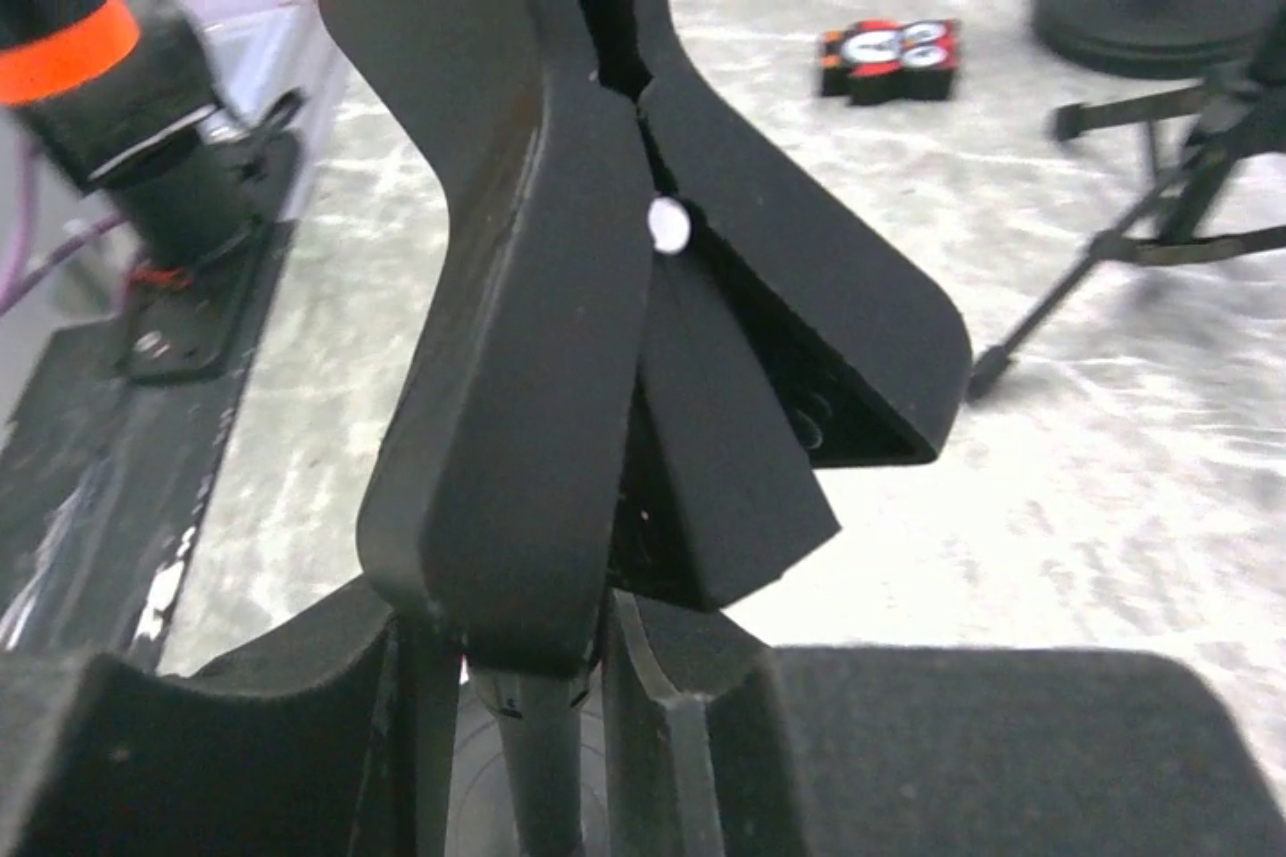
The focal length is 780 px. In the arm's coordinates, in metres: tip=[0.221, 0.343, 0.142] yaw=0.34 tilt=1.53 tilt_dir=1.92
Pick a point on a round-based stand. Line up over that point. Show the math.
Round-based stand: pixel (1152, 40)
Going straight down, the gripper lands at: (617, 725)
Error right in the picture ≈ 0.282 m
Error up in the picture ≈ 0.306 m
Picture right, in the arm's axes = (cos(yaw), sin(yaw)) = (cos(0.34), sin(0.34)) = (0.943, 0.333)
Picture up, in the arm's axes = (-sin(yaw), cos(yaw)) = (-0.333, 0.943)
Move = error right × picture right + error up × picture up = 0.282 × (0.943, 0.333) + 0.306 × (-0.333, 0.943) = (0.164, 0.382) m
New position = tip + move = (0.221, 0.343) + (0.164, 0.382) = (0.385, 0.725) m
Distance to move = √(0.164² + 0.382²) = 0.416 m
Lined up to begin with (within 0.02 m)? 0.416 ≥ 0.02, so no
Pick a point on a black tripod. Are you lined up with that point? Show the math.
Black tripod: pixel (1247, 102)
Going straight down, the gripper lands at: (617, 725)
Error right in the picture ≈ 0.220 m
Error up in the picture ≈ 0.155 m
Picture right, in the arm's axes = (cos(yaw), sin(yaw)) = (cos(0.34), sin(0.34)) = (0.943, 0.333)
Picture up, in the arm's axes = (-sin(yaw), cos(yaw)) = (-0.333, 0.943)
Move = error right × picture right + error up × picture up = 0.220 × (0.943, 0.333) + 0.155 × (-0.333, 0.943) = (0.156, 0.219) m
New position = tip + move = (0.221, 0.343) + (0.156, 0.219) = (0.377, 0.562) m
Distance to move = √(0.156² + 0.219²) = 0.269 m
Lined up (within 0.02 m)? 0.269 ≥ 0.02, so no
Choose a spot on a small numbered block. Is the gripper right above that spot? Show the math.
Small numbered block: pixel (888, 61)
Going straight down, the gripper lands at: (617, 725)
Error right in the picture ≈ 0.160 m
Error up in the picture ≈ 0.323 m
Picture right, in the arm's axes = (cos(yaw), sin(yaw)) = (cos(0.34), sin(0.34)) = (0.943, 0.333)
Picture up, in the arm's axes = (-sin(yaw), cos(yaw)) = (-0.333, 0.943)
Move = error right × picture right + error up × picture up = 0.160 × (0.943, 0.333) + 0.323 × (-0.333, 0.943) = (0.043, 0.358) m
New position = tip + move = (0.221, 0.343) + (0.043, 0.358) = (0.264, 0.701) m
Distance to move = √(0.043² + 0.358²) = 0.361 m
Lined up (within 0.02 m)? 0.361 ≥ 0.02, so no
